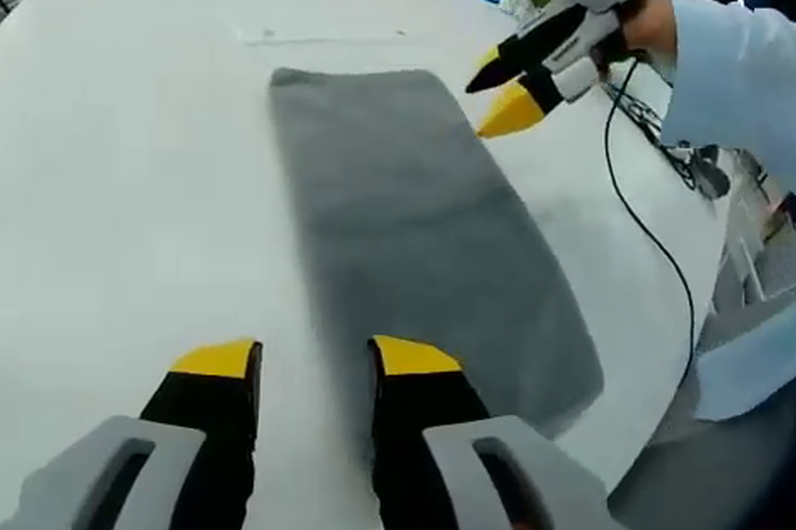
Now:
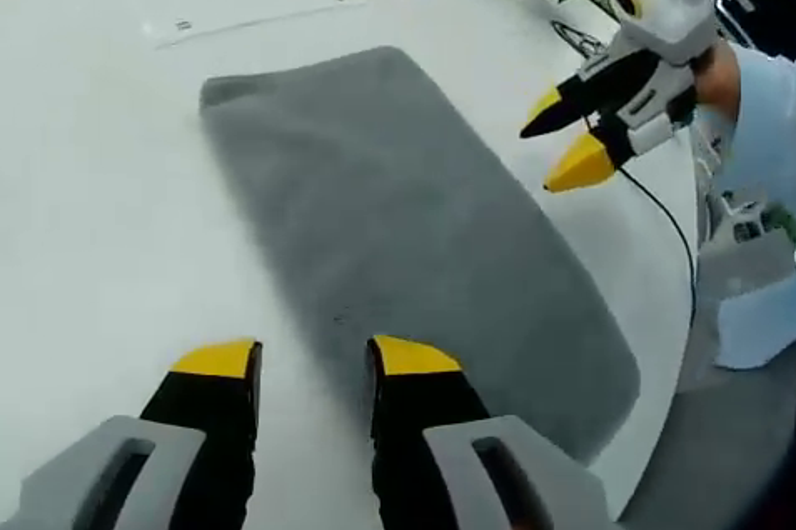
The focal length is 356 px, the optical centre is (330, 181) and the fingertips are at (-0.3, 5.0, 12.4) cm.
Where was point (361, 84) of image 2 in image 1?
[396, 92]
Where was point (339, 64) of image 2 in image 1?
[383, 76]
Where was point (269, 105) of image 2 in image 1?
[320, 96]
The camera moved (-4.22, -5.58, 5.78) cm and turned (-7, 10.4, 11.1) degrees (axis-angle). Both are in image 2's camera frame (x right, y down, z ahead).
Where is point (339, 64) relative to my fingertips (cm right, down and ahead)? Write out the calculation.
Match in image 1: (383, 76)
Lens distortion: small
Without the rotation = (383, 76) rotated by (7, -10.4, -11.1) degrees = (293, 25)
Parallax in x = 293 - 339 = -46 px
Pixels from centre = 293 - 330 = -37 px
Depth = (focal length · move right - pixels from centre · move ahead) / parallax = (356 · (-4.22) - (-37) · 5.78) / (-46) = (-1502.32 - (-213.86)) / (-46) = -1288.46 / (-46) = 28.0 cm
Right of the camera ≈ 0.8 cm
Down from the camera ≈ -9.6 cm
Offset = (right, down, depth) - fingertips = (0.8, -9.6, 28.0) - (-0.3, 5.0, 12.4) = (1.1, -14.6, 15.6) cm
Between the fingers? no
